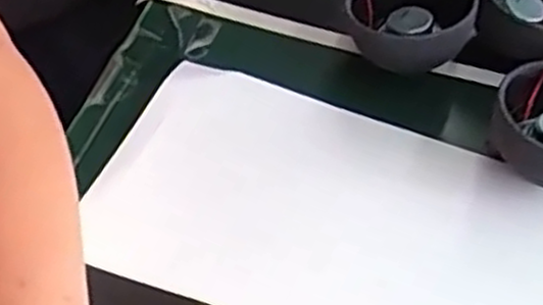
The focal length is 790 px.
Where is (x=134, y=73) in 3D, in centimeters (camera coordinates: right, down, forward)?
(-6.8, -3.9, 38.7)

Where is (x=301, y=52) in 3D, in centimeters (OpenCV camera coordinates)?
(1.6, -5.2, 41.3)

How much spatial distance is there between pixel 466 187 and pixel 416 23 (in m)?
0.08

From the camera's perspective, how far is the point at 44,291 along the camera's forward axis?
9.32 inches

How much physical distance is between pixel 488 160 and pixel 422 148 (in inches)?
1.18

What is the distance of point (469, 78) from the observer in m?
0.41

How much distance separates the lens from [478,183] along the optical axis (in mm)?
367

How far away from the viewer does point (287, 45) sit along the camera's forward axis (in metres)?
0.41

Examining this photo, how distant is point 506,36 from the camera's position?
39.1 centimetres

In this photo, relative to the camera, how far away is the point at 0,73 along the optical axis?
308mm

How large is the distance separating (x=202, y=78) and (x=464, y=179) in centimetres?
13.3

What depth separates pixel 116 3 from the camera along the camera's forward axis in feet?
2.06

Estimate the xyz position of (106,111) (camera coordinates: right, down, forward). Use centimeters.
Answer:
(-7.9, -1.9, 37.3)

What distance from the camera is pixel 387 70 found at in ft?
1.32

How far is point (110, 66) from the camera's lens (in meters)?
0.39
